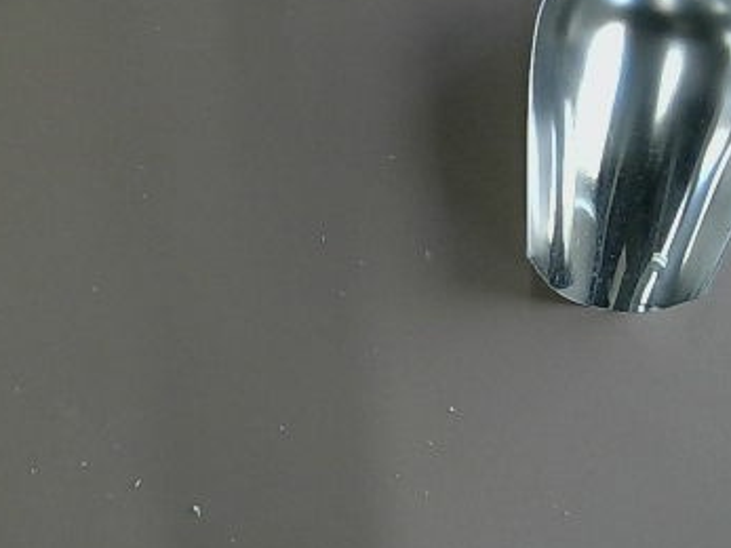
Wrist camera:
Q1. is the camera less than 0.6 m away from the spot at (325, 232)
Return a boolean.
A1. true

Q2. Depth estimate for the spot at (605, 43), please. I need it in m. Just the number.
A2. 0.371

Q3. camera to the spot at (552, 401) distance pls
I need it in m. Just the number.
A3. 0.390

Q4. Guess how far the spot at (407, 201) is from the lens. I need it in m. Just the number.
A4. 0.403

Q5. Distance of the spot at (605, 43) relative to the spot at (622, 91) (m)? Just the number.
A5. 0.019

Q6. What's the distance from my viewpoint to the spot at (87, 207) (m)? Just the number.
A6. 0.420

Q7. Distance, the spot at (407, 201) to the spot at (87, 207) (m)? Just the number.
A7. 0.136

